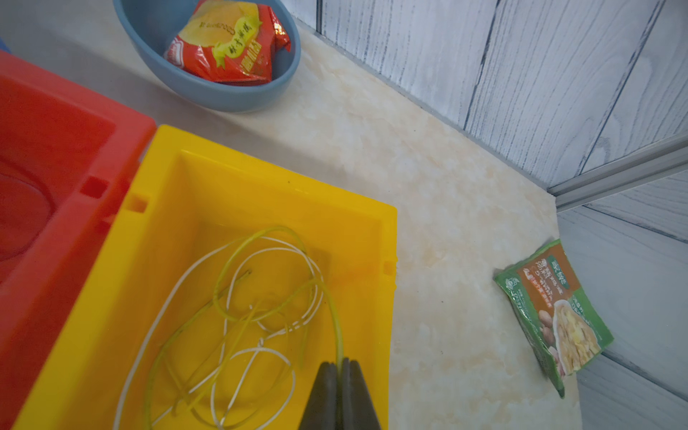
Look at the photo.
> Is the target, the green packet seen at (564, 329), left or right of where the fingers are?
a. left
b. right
b. right
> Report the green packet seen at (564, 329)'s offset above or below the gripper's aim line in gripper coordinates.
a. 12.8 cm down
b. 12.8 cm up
a. 12.8 cm down
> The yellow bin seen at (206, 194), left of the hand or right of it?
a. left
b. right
a. left
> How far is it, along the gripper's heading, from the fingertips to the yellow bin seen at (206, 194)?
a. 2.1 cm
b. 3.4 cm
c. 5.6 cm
c. 5.6 cm
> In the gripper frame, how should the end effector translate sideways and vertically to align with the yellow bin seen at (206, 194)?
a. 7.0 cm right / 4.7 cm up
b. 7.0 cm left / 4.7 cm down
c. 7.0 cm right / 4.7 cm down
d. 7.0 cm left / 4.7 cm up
d. 7.0 cm left / 4.7 cm up
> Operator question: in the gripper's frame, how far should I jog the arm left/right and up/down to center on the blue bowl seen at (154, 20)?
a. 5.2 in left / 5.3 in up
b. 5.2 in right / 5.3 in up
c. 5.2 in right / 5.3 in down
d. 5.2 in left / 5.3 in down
a. 5.2 in left / 5.3 in up
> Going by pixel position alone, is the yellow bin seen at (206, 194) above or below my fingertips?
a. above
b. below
a. above
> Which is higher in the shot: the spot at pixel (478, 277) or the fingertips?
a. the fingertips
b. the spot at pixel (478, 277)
b. the spot at pixel (478, 277)
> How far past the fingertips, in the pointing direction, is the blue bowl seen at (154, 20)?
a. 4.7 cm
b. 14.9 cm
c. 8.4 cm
b. 14.9 cm
